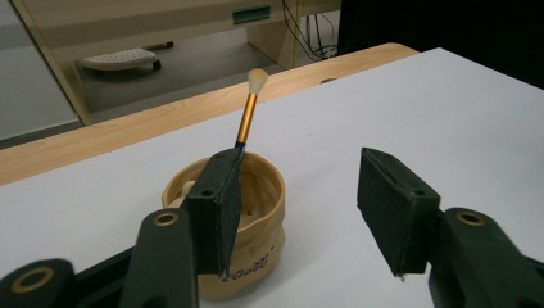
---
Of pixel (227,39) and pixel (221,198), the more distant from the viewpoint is pixel (227,39).
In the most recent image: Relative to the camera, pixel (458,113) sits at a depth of 38 centimeters.
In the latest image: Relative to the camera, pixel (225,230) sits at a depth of 8 centimeters.
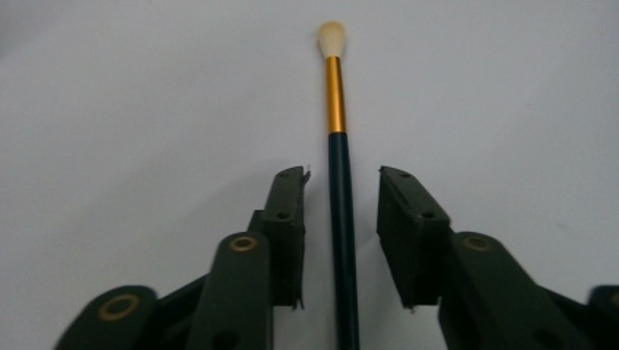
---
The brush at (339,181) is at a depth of 11 centimeters.
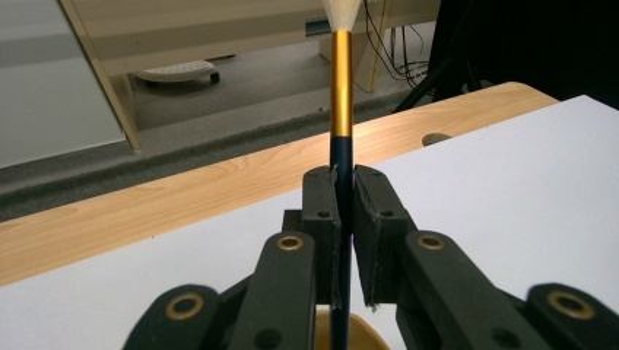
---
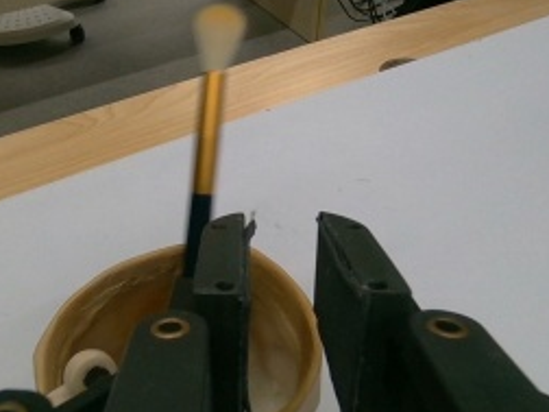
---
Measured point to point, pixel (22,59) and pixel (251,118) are 159 centimeters apart.
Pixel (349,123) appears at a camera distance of 32 centimeters.
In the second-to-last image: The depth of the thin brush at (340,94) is 9 centimeters.
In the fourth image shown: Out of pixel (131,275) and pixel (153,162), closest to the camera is pixel (131,275).
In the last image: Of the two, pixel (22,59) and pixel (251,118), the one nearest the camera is pixel (251,118).
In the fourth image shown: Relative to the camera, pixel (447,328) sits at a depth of 7 centimeters.
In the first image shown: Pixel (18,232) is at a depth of 24 centimeters.
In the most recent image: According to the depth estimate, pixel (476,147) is 31 centimeters from the camera.
